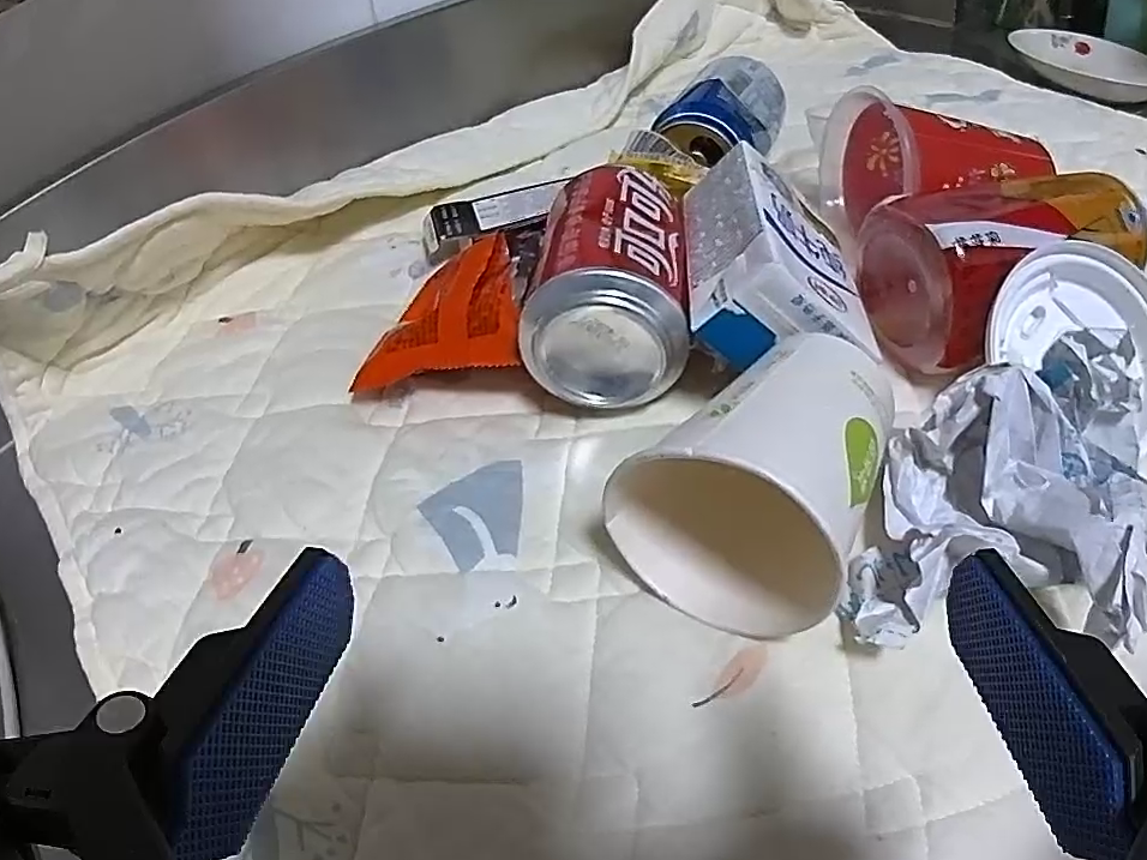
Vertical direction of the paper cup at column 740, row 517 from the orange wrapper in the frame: down
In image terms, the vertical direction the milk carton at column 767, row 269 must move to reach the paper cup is down.
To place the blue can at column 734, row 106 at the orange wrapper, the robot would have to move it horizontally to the left in the image.
